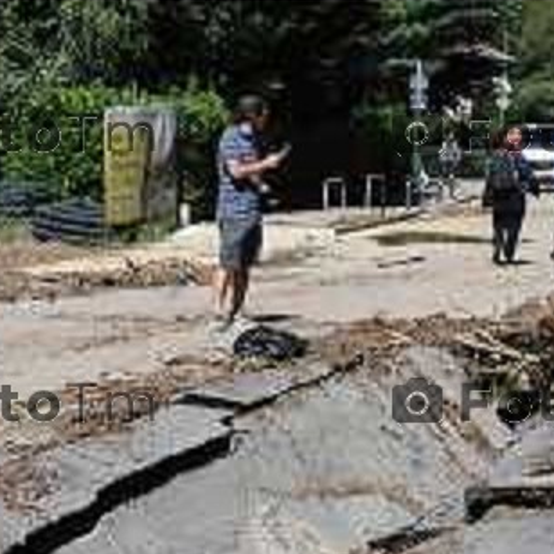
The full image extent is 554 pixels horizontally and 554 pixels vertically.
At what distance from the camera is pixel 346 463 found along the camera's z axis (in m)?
12.3

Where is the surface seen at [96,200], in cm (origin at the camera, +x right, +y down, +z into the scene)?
(-285, -120, 2821)

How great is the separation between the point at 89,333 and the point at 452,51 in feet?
105

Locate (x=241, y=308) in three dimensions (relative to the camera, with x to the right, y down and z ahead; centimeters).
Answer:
(-34, 31, 1725)

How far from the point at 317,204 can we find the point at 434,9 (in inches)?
250

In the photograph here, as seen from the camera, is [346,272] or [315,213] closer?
[346,272]

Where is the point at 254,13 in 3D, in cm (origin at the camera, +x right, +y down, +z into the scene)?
(-42, -500, 3406)

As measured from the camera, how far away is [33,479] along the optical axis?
9618 mm

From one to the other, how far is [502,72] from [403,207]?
16758 mm

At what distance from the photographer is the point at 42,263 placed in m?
22.9

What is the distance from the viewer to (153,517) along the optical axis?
10178 mm

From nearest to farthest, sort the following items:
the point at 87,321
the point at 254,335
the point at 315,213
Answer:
the point at 254,335, the point at 87,321, the point at 315,213

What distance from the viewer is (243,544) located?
424 inches

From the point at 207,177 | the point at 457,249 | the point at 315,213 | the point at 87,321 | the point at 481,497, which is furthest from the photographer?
the point at 315,213

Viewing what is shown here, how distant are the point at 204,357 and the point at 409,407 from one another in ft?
5.32

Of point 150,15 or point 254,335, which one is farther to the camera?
point 150,15

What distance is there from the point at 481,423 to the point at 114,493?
15.2 feet

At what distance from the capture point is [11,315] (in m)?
17.1

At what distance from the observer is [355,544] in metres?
11.3

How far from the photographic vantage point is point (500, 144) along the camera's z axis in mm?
23219

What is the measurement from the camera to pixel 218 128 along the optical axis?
3164 cm

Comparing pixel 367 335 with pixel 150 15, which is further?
pixel 150 15

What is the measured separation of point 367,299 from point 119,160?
1003cm
